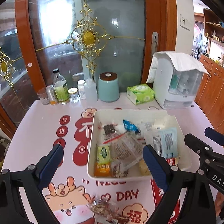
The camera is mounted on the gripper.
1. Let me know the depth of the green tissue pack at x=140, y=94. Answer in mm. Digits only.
507
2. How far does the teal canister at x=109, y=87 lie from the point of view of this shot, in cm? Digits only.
48.8
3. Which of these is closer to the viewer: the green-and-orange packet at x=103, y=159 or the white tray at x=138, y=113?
green-and-orange packet
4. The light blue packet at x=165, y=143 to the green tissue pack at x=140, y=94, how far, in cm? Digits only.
28.1
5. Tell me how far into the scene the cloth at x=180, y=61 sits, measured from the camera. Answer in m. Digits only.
0.340
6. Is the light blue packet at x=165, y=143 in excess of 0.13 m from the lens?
Yes
